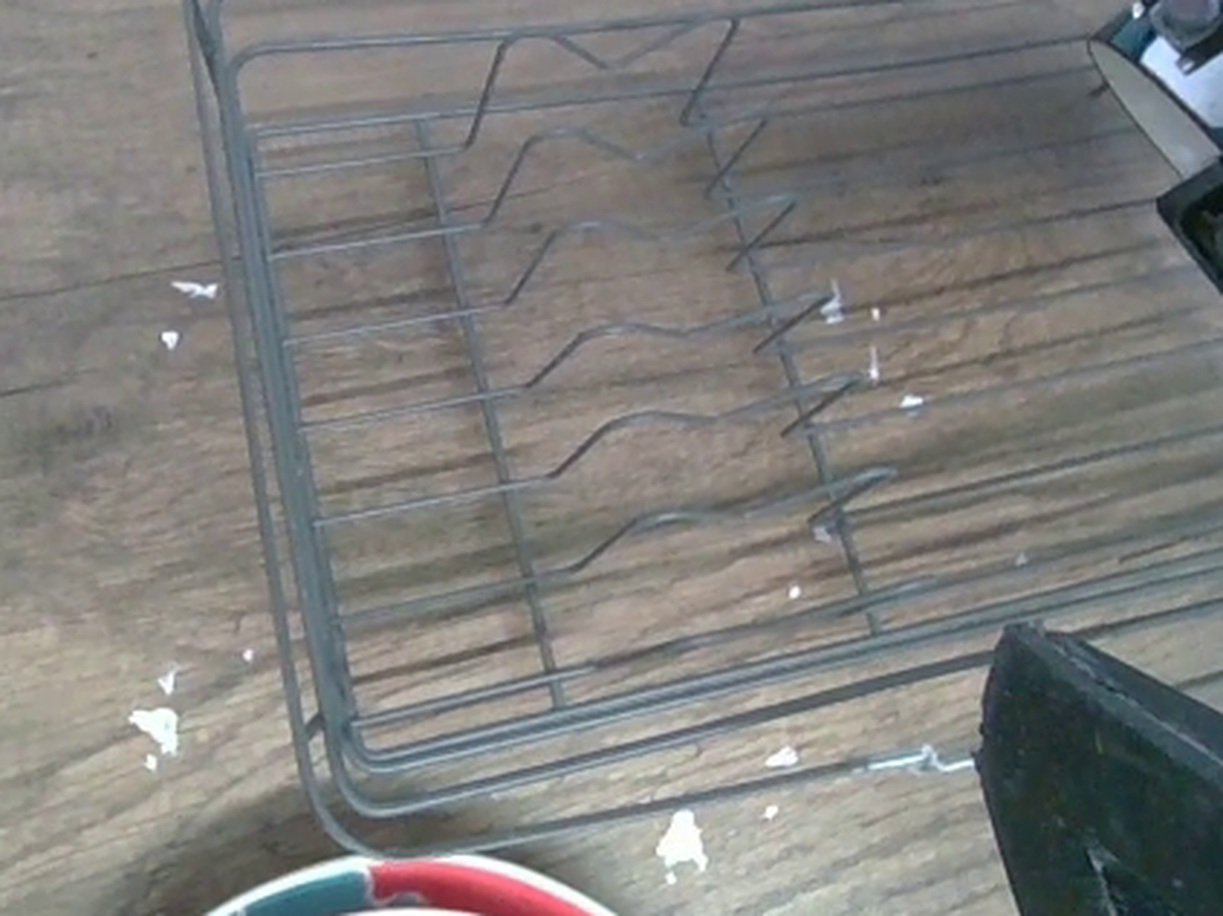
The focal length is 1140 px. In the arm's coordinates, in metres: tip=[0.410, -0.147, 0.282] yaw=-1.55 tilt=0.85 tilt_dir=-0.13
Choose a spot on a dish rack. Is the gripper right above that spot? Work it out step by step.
Dish rack: at (732, 339)
Spot straight below the gripper: (311, 759)
Error right in the image: about 0.147 m
Error up in the image: about 0.141 m
Image right, in the arm's axes = (cos(yaw), sin(yaw)) = (cos(-1.55), sin(-1.55)) = (0.021, -1.000)
Image up, in the arm's axes = (-sin(yaw), cos(yaw)) = (1.000, 0.021)
Move = error right * image right + error up * image up = 0.147 * (0.021, -1.000) + 0.141 * (1.000, 0.021) = (0.144, -0.144) m
Goal = tip + move = (0.410, -0.147) + (0.144, -0.144) = (0.554, -0.291) m
Length of the move = sqrt(0.144^2 + (-0.144)^2) = 0.204 m
Lined up (within 0.02 m)? 0.204 >= 0.02, so no
